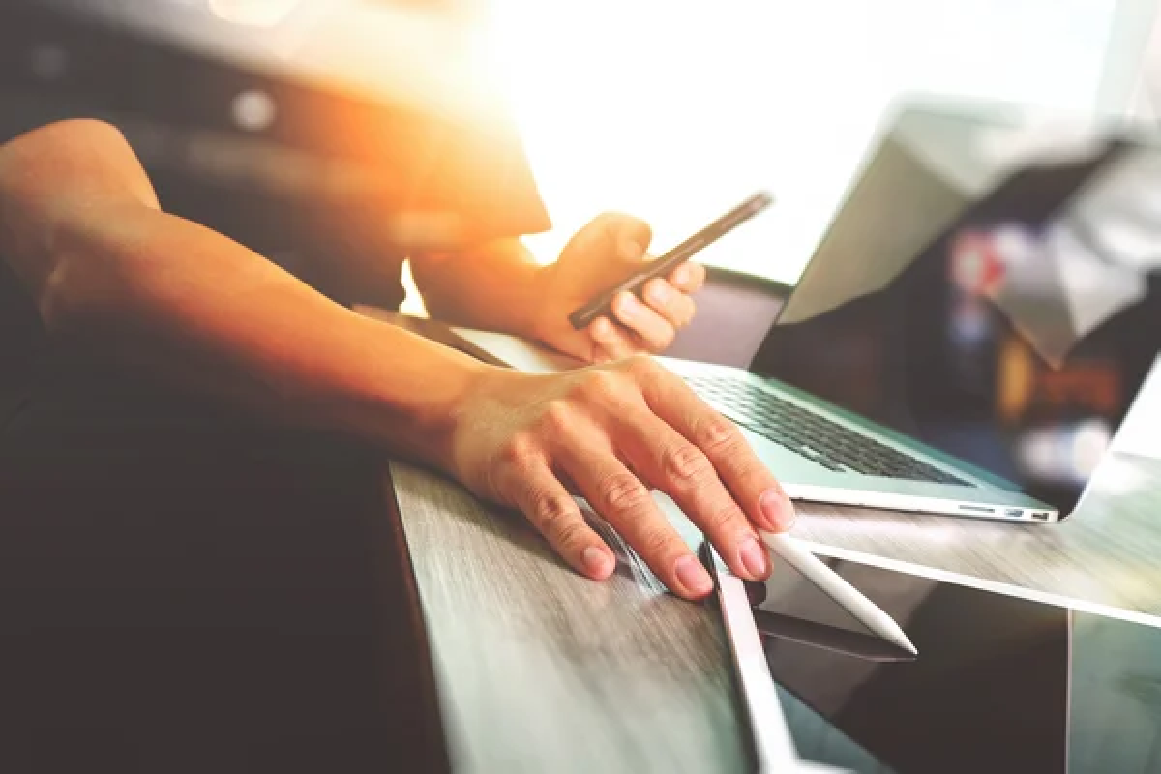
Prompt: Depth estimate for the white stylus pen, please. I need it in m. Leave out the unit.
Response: 0.550

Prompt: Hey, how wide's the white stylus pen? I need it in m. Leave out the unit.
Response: 0.008

